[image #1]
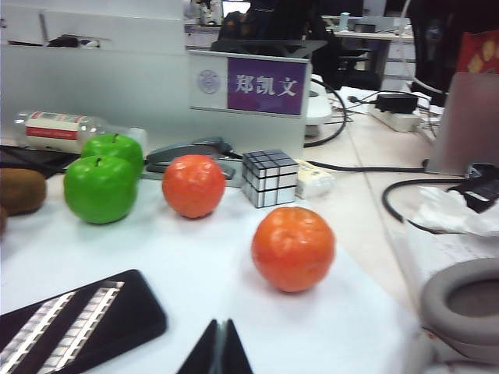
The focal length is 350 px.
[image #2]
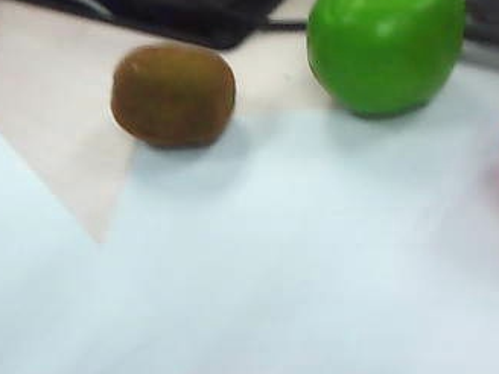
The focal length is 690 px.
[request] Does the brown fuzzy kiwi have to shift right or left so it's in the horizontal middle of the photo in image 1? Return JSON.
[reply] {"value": "right"}
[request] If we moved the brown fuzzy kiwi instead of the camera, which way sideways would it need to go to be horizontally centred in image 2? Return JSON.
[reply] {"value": "right"}
